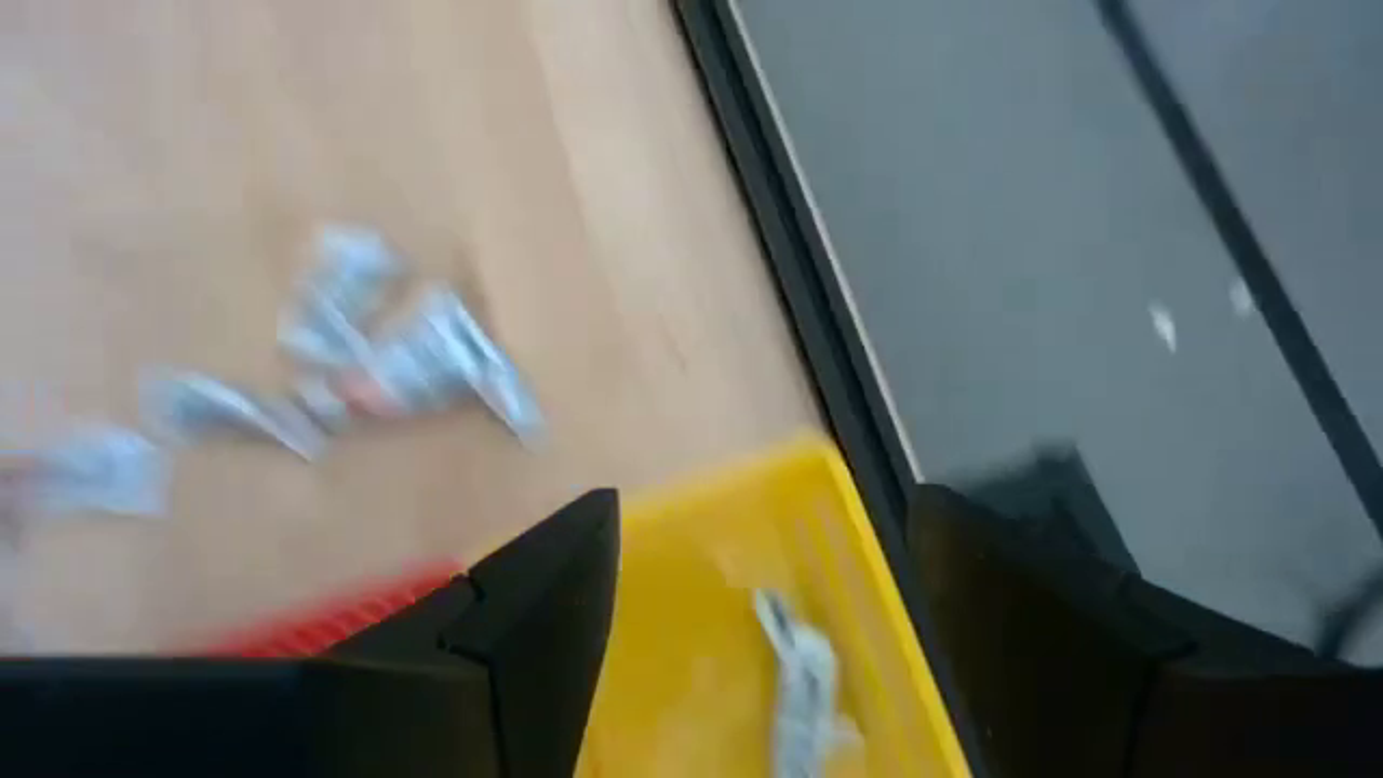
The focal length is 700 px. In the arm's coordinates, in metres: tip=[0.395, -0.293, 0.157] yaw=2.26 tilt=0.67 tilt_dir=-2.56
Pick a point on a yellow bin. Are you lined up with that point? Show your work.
Yellow bin: at (761, 526)
Going straight down, the gripper lands at: (688, 572)
Error right in the picture ≈ 0.026 m
Error up in the picture ≈ 0.016 m
Picture right, in the arm's axes = (cos(yaw), sin(yaw)) = (cos(2.26), sin(2.26)) = (-0.636, 0.772)
Picture up, in the arm's axes = (-sin(yaw), cos(yaw)) = (-0.772, -0.636)
Move = error right × picture right + error up × picture up = 0.026 × (-0.636, 0.772) + 0.016 × (-0.772, -0.636) = (-0.029, 0.010) m
Target = tip + move = (0.395, -0.293) + (-0.029, 0.010) = (0.366, -0.283) m
Length of the move = √((-0.029)² + 0.010²) = 0.031 m
Lined up (within 0.02 m)? 0.031 ≥ 0.02, so no
